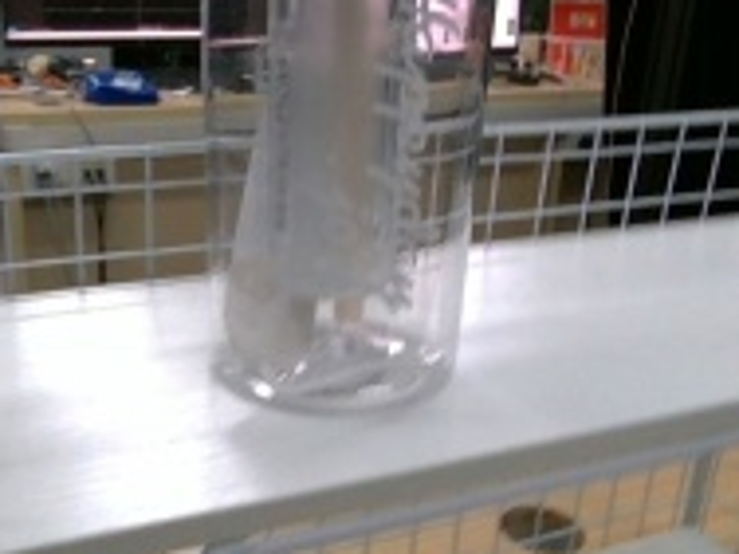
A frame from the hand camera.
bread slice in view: No.
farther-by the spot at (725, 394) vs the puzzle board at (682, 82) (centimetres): No puzzle board visible.
